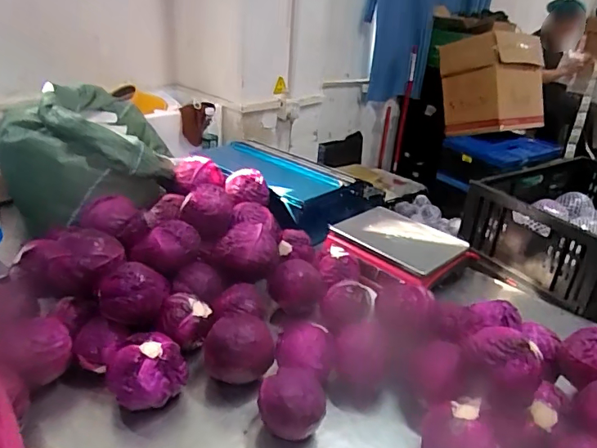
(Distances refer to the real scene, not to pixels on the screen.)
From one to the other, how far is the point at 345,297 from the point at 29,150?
2.907 ft

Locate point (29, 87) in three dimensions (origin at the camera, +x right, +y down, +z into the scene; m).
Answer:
(-0.928, -0.470, 1.664)

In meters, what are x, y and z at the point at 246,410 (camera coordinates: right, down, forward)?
(-0.089, 0.320, 0.825)

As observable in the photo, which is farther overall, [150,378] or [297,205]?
[297,205]

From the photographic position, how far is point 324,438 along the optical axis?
797 mm

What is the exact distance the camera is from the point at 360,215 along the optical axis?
4.461 ft

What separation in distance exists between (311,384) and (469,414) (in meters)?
0.247

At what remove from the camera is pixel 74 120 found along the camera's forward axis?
118.7 centimetres

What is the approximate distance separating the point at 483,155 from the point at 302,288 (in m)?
2.008

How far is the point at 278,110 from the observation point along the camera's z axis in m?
2.107

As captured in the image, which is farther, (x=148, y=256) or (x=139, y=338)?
(x=148, y=256)

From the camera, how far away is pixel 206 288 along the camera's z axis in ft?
3.395

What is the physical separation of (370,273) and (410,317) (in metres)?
0.192

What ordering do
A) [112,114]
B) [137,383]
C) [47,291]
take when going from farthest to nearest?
1. [112,114]
2. [47,291]
3. [137,383]

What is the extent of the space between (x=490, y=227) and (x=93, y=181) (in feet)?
3.495

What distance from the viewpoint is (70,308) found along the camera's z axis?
3.091 ft

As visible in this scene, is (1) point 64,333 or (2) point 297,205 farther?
(2) point 297,205

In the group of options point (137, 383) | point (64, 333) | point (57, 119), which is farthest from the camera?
point (57, 119)

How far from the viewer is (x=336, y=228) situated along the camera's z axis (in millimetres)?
1292

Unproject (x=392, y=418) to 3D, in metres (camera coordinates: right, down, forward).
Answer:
(0.165, 0.343, 0.851)

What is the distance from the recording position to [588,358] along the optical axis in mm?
806

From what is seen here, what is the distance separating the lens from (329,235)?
4.307ft

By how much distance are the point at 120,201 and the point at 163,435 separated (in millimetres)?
532
